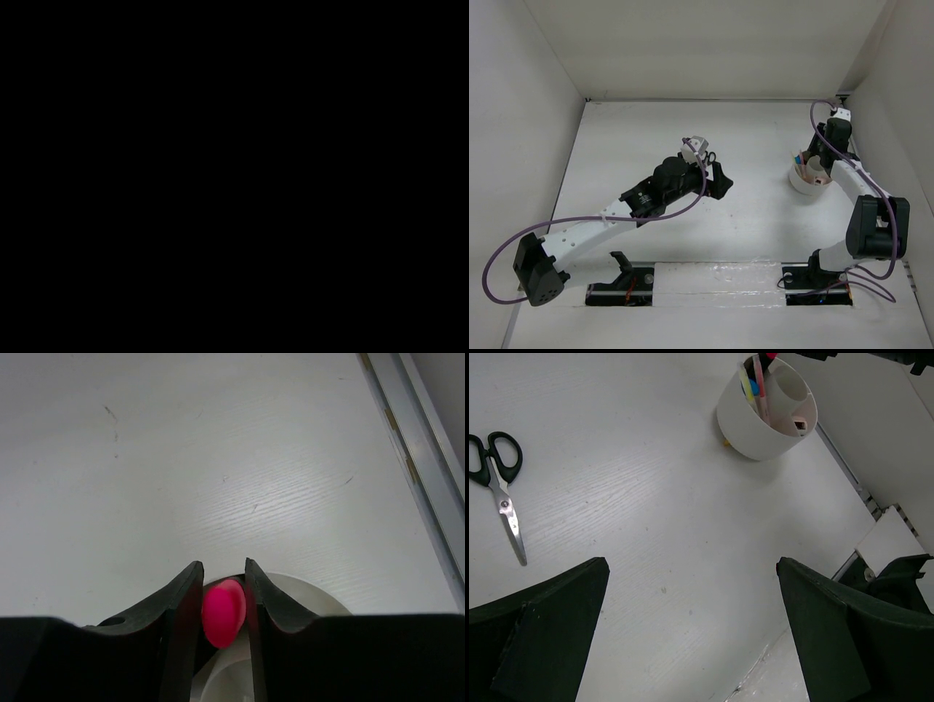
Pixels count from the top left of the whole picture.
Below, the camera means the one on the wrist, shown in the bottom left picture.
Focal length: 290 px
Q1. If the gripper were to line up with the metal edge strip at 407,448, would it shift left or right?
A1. Looks like right.

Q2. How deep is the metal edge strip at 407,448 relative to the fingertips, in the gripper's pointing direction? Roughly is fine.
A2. Looks like 16 cm.

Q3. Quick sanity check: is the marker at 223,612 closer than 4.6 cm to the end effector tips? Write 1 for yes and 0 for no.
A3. 1

